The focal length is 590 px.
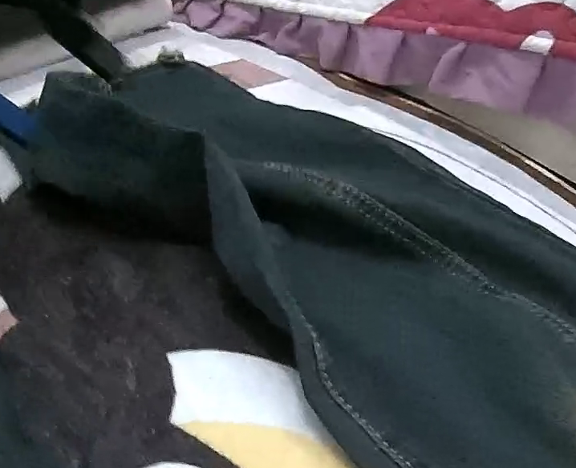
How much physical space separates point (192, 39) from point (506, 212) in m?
0.402

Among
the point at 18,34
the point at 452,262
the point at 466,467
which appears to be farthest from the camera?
the point at 18,34

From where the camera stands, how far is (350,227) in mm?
292

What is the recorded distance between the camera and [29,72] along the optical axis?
1.691ft

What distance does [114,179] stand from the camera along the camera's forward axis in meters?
0.288

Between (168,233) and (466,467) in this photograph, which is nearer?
(466,467)

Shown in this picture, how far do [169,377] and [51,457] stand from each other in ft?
0.190

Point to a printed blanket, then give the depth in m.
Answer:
[263,416], 0.215 m

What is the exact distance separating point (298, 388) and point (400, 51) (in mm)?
330

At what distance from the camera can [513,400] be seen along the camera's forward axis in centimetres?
21.7

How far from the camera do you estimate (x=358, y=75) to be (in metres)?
0.501

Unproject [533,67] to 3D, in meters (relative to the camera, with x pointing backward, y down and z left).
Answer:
(-0.381, -0.122, -0.160)

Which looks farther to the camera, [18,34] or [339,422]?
[18,34]

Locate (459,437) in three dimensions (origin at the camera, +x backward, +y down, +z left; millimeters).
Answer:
(-203, 73, -62)

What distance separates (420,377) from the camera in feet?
0.742

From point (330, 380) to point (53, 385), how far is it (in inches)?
4.35

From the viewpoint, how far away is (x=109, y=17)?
0.546m

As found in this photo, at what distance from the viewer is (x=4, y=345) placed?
0.237 metres
